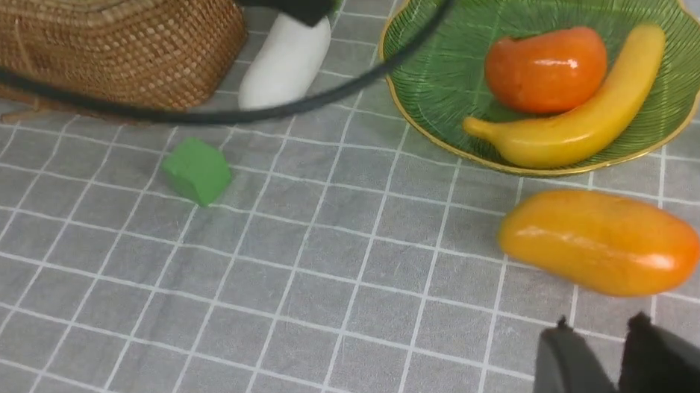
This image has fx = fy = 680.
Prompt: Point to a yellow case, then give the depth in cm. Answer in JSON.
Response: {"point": null, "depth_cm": null}

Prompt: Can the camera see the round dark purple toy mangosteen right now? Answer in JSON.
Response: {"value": false}

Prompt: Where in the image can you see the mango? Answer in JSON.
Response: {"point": [601, 241]}

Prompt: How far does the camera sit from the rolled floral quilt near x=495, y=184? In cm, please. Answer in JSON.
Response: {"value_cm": null}

